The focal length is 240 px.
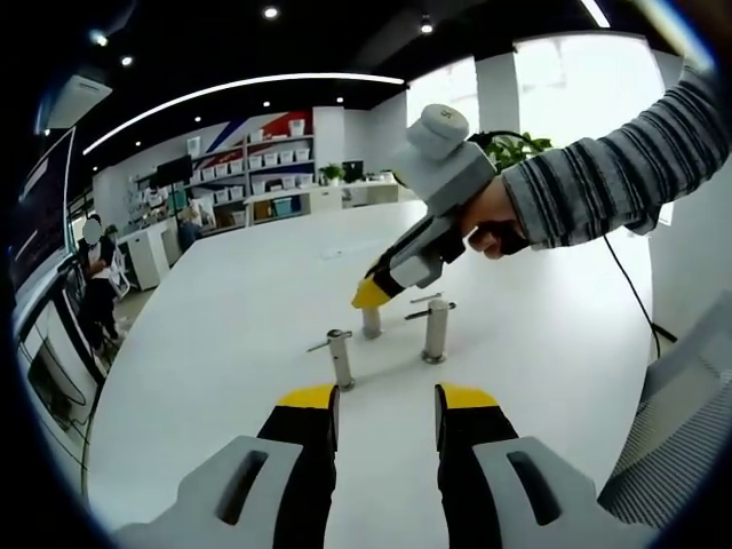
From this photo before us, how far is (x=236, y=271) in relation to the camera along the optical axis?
1.550ft

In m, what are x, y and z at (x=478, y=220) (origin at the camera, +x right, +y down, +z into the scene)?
(0.076, -0.047, 0.174)

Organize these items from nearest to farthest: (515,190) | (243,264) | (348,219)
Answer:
(515,190) → (243,264) → (348,219)

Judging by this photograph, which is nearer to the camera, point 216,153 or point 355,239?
point 355,239

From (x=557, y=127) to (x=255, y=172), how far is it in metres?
5.049

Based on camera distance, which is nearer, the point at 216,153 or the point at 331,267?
the point at 331,267

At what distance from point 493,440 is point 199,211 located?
453.1cm

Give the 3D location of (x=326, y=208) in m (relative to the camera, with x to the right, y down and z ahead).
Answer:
(-0.657, -0.856, 2.757)

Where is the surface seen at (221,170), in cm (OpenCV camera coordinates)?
(-320.9, -219.1, 370.8)

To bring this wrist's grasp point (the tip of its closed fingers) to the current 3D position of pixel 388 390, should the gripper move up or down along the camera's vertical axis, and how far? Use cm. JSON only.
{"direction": "down", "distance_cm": 4.2}

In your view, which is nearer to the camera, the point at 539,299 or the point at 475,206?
the point at 475,206

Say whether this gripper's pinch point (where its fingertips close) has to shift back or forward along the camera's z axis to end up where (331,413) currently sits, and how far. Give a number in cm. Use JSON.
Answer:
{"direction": "back", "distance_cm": 3.5}

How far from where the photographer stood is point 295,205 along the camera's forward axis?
14.156 feet

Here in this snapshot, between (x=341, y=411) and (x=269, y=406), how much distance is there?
0.068 metres

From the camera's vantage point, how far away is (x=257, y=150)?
13.071 feet

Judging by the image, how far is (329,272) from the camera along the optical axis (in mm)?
447

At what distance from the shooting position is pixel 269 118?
4.010 m

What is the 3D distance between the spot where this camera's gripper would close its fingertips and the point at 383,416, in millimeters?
85

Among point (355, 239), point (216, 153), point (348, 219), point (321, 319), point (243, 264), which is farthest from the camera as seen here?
point (216, 153)

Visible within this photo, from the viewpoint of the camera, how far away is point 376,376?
222 mm

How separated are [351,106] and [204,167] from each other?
3.626 metres

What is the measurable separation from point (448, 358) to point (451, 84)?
4.166 metres

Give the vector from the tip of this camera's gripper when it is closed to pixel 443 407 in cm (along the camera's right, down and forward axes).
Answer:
(2.1, -0.8, -3.1)

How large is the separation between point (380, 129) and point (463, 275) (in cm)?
546.1

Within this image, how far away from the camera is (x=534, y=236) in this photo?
158 millimetres

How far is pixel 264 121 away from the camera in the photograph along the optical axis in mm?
3993

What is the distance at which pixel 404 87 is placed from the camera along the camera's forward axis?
12.155ft
